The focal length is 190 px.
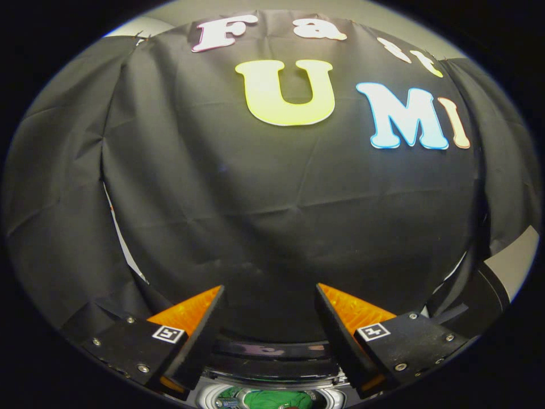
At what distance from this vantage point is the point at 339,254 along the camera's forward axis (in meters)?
0.593

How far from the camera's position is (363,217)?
1.868ft

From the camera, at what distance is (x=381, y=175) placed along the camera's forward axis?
54.1 centimetres

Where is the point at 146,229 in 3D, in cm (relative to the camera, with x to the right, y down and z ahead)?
(-39.2, 8.5, 47.9)

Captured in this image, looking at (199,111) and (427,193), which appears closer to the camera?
(199,111)

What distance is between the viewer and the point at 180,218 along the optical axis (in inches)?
20.41

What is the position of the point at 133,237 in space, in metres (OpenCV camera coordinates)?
(-0.443, 0.115, 0.463)

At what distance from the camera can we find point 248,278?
594 millimetres

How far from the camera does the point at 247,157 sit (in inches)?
20.56

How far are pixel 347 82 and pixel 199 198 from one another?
677 millimetres

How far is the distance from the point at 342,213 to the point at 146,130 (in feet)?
2.263

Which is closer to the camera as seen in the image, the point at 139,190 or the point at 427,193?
the point at 139,190

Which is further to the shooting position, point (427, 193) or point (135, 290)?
point (427, 193)

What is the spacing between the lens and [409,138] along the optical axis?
0.488 meters

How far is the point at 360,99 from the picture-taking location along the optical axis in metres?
0.490

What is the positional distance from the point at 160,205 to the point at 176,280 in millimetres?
303

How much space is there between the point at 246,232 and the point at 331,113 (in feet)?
1.686

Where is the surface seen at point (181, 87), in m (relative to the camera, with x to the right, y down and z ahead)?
(-0.297, -0.444, 0.432)

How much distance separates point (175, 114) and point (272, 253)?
604 millimetres

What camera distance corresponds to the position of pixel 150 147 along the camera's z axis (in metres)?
0.445

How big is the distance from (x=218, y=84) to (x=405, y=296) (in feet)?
4.222
